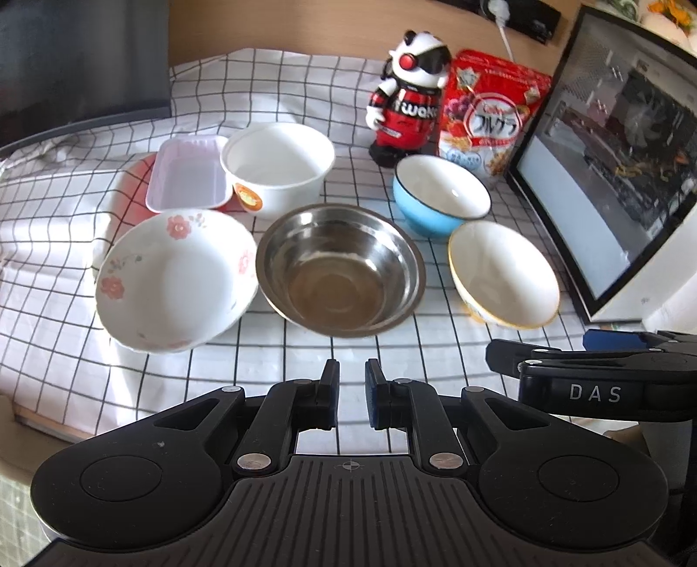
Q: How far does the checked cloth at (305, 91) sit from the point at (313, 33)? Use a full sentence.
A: The actual distance between the point at (313, 33) and the checked cloth at (305, 91) is close to 4.3 inches.
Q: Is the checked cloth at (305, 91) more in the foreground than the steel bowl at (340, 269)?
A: no
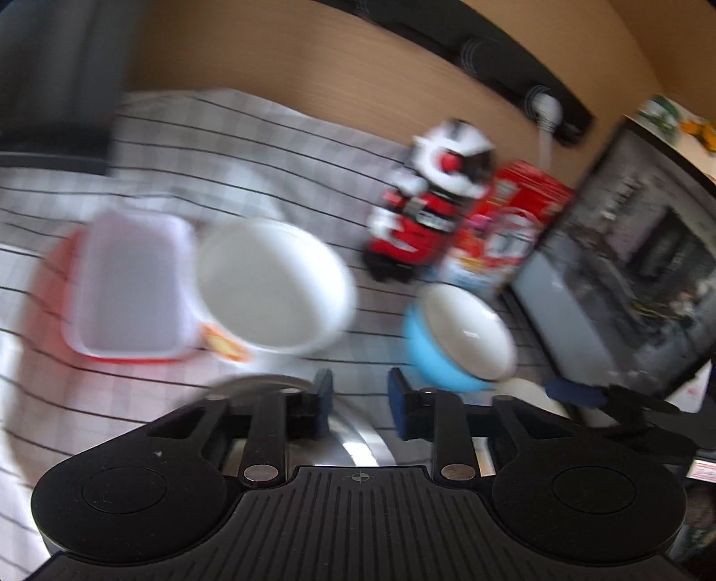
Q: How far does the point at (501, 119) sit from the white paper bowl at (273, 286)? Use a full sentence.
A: The actual distance between the white paper bowl at (273, 286) and the point at (501, 119) is close to 16.1 inches.
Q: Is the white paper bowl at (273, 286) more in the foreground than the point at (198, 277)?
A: no
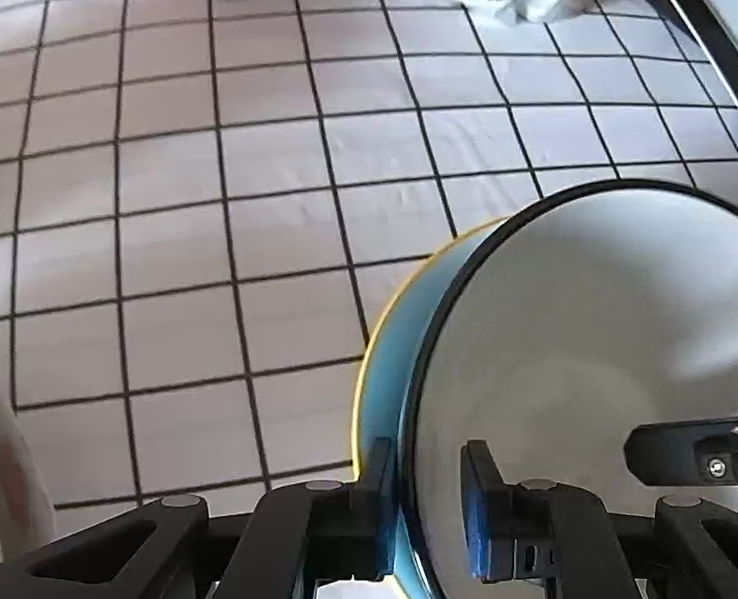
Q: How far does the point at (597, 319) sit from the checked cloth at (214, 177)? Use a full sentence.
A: The actual distance between the checked cloth at (214, 177) and the point at (597, 319) is close to 7.1 inches.
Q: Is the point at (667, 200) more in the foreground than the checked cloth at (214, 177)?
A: yes
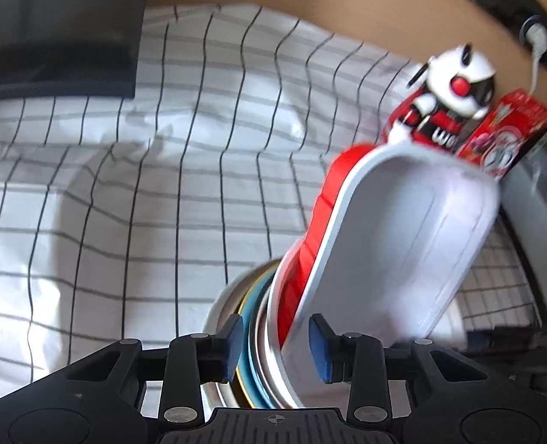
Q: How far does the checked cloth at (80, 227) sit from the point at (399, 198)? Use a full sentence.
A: The actual distance between the point at (399, 198) and the checked cloth at (80, 227) is close to 9.9 inches.
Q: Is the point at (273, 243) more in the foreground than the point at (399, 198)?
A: no
